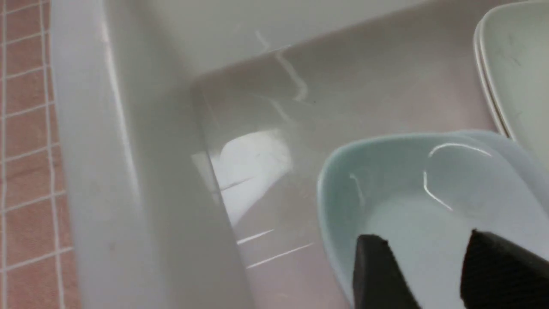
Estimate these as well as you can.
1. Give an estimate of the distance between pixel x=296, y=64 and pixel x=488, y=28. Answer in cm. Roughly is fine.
About 16 cm apart.
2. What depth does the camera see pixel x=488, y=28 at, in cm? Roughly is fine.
I'd estimate 32 cm.
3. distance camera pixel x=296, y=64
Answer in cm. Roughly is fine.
I'd say 35 cm.
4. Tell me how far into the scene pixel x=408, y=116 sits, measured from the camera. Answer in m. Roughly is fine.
Its depth is about 0.32 m.
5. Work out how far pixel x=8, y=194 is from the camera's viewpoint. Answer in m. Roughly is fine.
Approximately 0.31 m.
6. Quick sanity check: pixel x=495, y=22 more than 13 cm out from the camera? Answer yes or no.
Yes.
